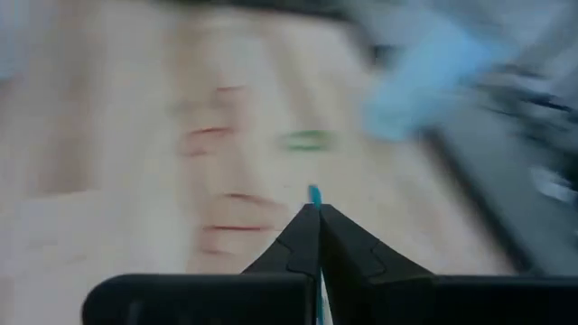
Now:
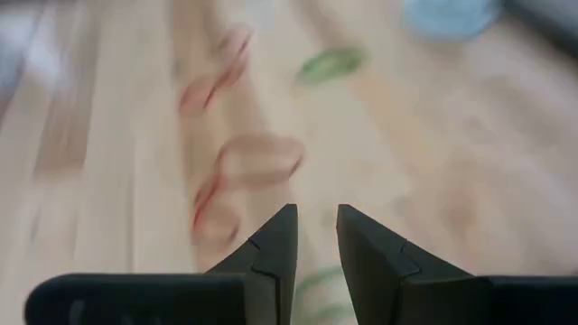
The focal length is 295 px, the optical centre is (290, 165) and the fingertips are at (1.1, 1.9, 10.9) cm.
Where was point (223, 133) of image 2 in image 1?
[219, 180]
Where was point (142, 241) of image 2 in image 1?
[152, 265]
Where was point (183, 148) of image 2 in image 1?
[184, 187]
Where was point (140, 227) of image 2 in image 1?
[149, 252]
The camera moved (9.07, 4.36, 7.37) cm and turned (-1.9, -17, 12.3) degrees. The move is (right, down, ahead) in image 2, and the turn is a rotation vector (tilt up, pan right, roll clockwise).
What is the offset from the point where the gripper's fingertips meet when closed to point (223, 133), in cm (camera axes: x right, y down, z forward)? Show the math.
In image 1: (219, 180)
Lens distortion: small
Without the rotation = (219, 180) rotated by (1.9, 17, -12.3) degrees = (311, 175)
Parallax in x = 311 - 223 = 88 px
Pixels from centre = 311 - 290 = 21 px
Depth = (focal length * move right - pixels from centre * move ahead) / parallax = (295 * 9.07 - 21 * 7.37) / 88 = (2675.65 - 154.77) / 88 = 2520.88 / 88 = 28.6 cm
Right of the camera = (x - centre x) * depth / focal length = (223 - 290) * 28.6 / 295 = -6.5 cm
Down from the camera = (y - centre y) * depth / focal length = (133 - 165) * 28.6 / 295 = -3.1 cm
From the fingertips = (right, down, depth) - fingertips = (-6.5, -3.1, 28.6) - (1.1, 1.9, 10.9) = (-7.6, -5.0, 17.7) cm
Between the fingers? no
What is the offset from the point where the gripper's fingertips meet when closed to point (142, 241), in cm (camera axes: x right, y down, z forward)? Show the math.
In image 1: (152, 265)
Lens distortion: small
Without the rotation = (152, 265) rotated by (1.9, 17, -12.3) degrees = (269, 263)
Parallax in x = 269 - 142 = 127 px
Pixels from centre = 269 - 290 = -21 px
Depth = (focal length * move right - pixels from centre * move ahead) / parallax = (295 * 9.07 - (-21) * 7.37) / 127 = (2675.65 - (-154.77)) / 127 = 2830.42 / 127 = 22.3 cm
Right of the camera = (x - centre x) * depth / focal length = (142 - 290) * 22.3 / 295 = -11.2 cm
Down from the camera = (y - centre y) * depth / focal length = (241 - 165) * 22.3 / 295 = 5.7 cm
From the fingertips = (right, down, depth) - fingertips = (-11.2, 5.7, 22.3) - (1.1, 1.9, 10.9) = (-12.3, 3.8, 11.4) cm
Between the fingers? no
